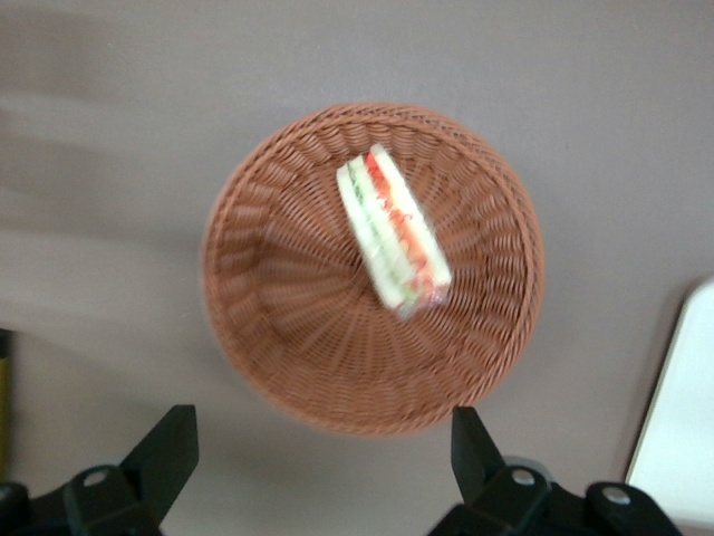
(1) Estimate the camera's range to point x=493, y=382. Answer in centimetres. Answer in a sentence.
Solution: It's 38.6 cm away.
(2) Compute the depth of point x=154, y=340 in camera coordinates. Answer in centimetres. Tell me briefly.
Solution: Somewhere near 43.6 cm.
(3) What's the camera depth reading for point x=688, y=245 in centimetres? Answer in a sentence.
Solution: The camera is 41.5 cm from point x=688, y=245.
(4) Work out how far point x=225, y=364 is from point x=688, y=245. Answer in centimetres. Answer in a sentence.
Solution: The distance is about 47.2 cm.
(5) From where this photo was taken, how far away is point x=297, y=99 in centimetres? Answer in a sentence.
Solution: I'd estimate 38.8 cm.
(6) I'd like the distance from the camera to point x=591, y=66. Answer in centimetres. Answer in a sentence.
Solution: Its depth is about 38.2 cm.
(7) How far away does point x=225, y=364 sit from the point where this was shot in centimetres? Tell me briefly.
Solution: About 44.2 cm.
(8) Tell me how far into the scene point x=617, y=184 sits, measured from the camera. Answer in centimetres. Tell me briefly.
Solution: 40.4 cm or so.
